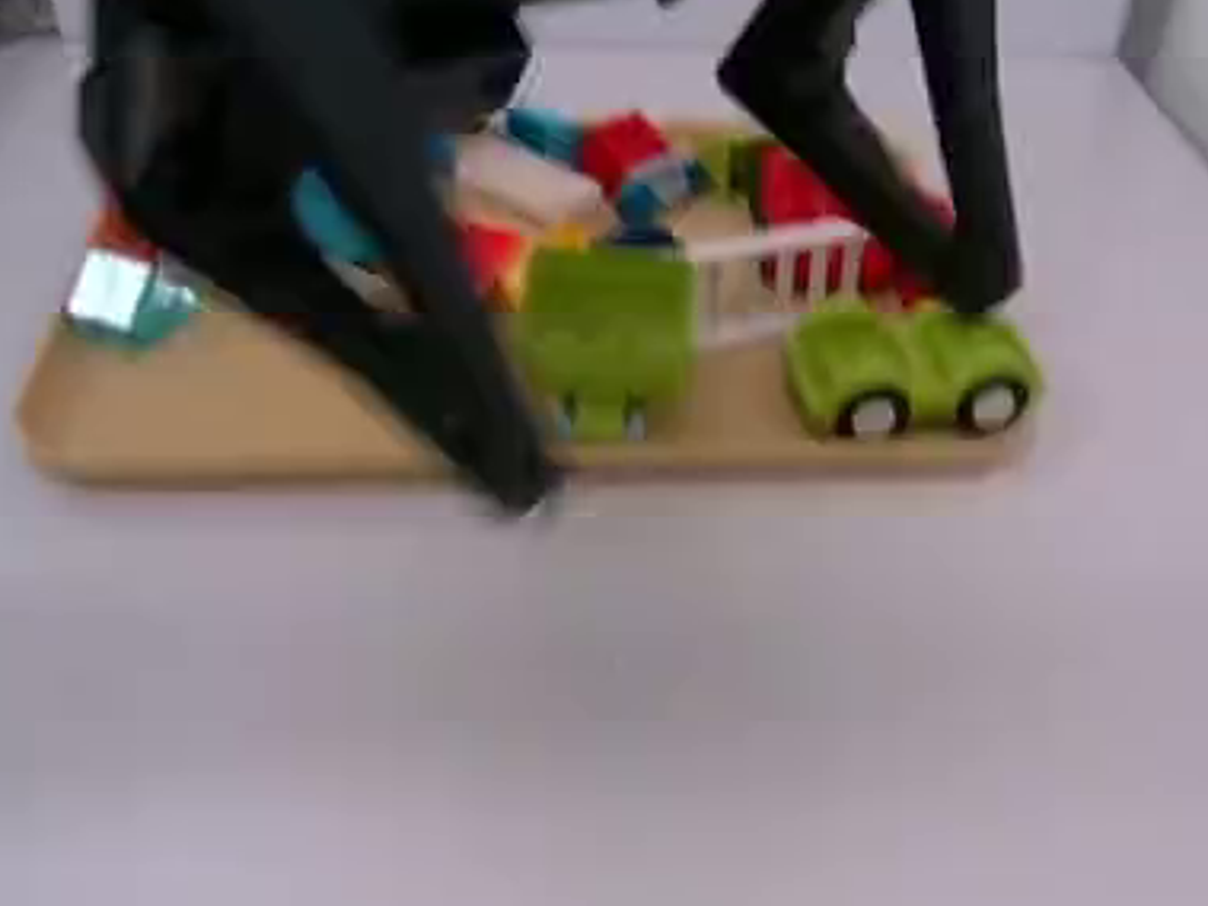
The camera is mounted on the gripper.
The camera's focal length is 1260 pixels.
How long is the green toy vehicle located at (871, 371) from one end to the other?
96 mm.

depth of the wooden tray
473 mm.

